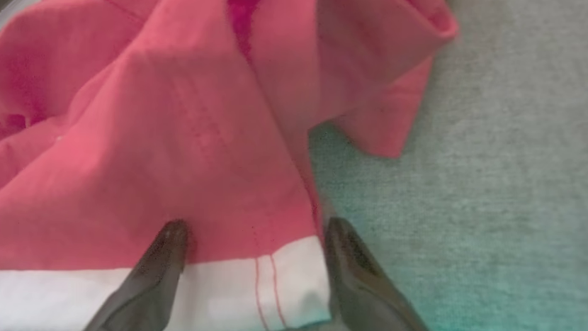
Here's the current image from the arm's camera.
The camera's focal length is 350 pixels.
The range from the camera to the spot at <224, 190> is 90 millimetres.
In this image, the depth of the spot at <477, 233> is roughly 89 millimetres.
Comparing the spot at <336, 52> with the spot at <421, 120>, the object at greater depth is the spot at <421, 120>.
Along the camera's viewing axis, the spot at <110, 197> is 89 millimetres out.
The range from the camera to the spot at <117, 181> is 87 millimetres.
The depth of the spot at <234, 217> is 96 millimetres.
